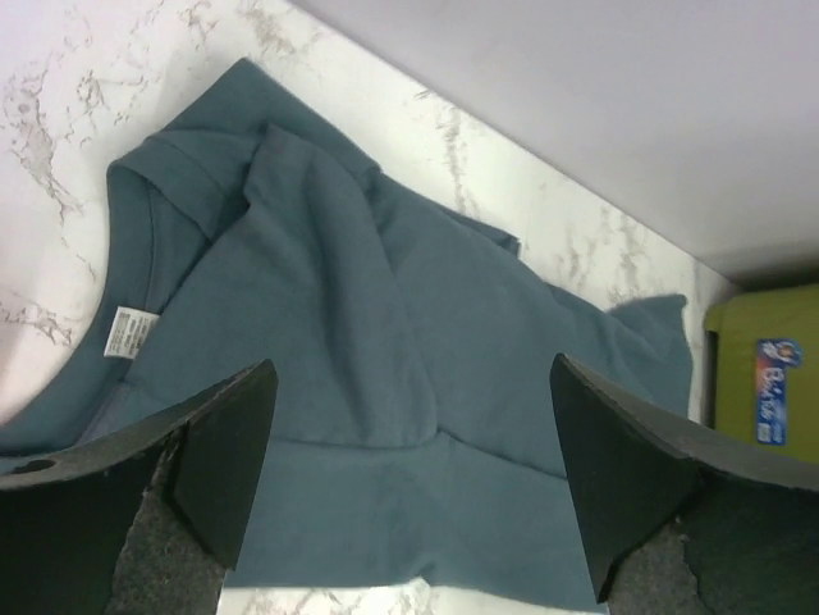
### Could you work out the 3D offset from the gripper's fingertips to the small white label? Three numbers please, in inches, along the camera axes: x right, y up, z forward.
(-5.9, 0.4, 4.6)

